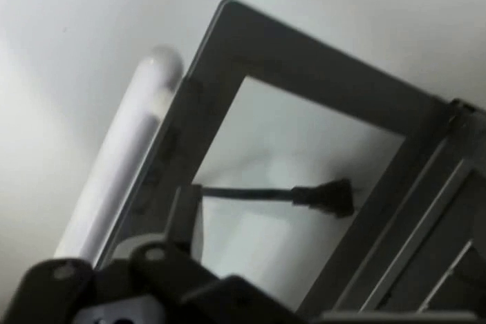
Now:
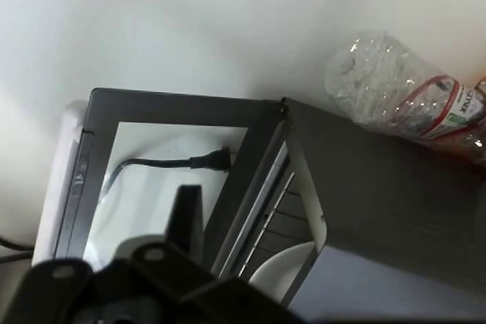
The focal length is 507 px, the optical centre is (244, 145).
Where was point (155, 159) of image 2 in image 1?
[230, 193]
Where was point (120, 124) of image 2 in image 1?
[245, 82]
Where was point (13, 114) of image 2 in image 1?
[25, 100]
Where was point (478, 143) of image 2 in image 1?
out of view
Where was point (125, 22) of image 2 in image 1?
out of view
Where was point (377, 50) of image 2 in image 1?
out of view
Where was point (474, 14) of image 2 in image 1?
out of view
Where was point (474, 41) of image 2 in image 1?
out of view
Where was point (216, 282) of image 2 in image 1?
on the gripper
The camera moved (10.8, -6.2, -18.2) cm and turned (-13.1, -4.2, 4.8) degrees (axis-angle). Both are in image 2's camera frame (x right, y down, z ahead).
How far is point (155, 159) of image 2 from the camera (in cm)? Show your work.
Same point in image 1: (230, 193)
Lens distortion: small
With the camera's turn undone = (230, 193) rotated by (13.1, 4.2, -4.8) degrees = (267, 76)
Disparity in x = 267 - 155 = 112 px
Pixels from centre = 267 - 244 = 23 px
Depth = (focal length × move right - pixels from centre × move ahead) / disparity = (507 × 10.8 - 23 × (-18.2)) / 112 = (5475.6 - (-418.6)) / 112 = 5894.2 / 112 = 52.6 cm
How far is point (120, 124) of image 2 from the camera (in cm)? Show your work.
Same point in image 1: (245, 82)
Lens distortion: small
With the camera's turn undone = (245, 82) rotated by (13.1, 4.2, -4.8) degrees = (273, -43)
Disparity in y = -43 - 124 = -167 px
Pixels from centre = -43 - 145 = -188 px
Depth = (focal length × move down - pixels from centre × move ahead) / disparity = (507 × (-6.2) - (-188) × (-18.2)) / (-167) = (-3143.4 - 3421.6) / (-167) = -6565 / (-167) = 39.3 cm
